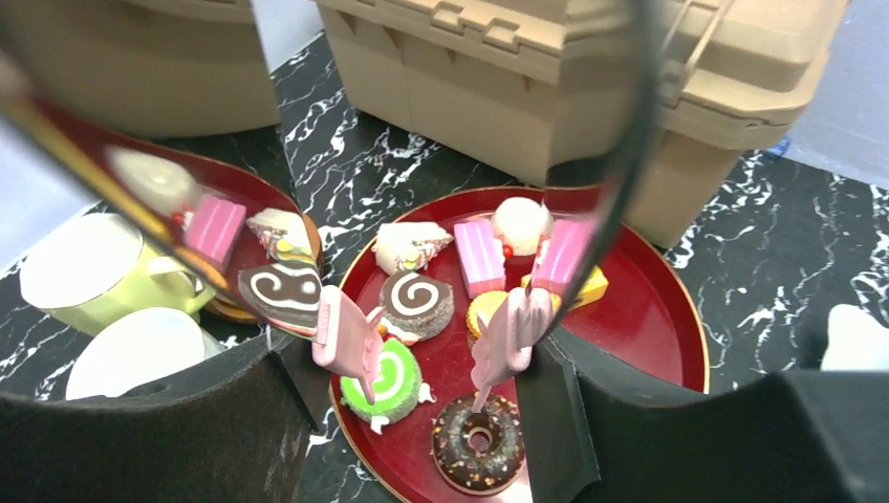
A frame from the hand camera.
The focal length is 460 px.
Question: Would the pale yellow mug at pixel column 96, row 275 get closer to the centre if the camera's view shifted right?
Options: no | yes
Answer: no

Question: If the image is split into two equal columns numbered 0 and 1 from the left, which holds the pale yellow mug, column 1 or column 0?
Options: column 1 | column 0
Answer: column 0

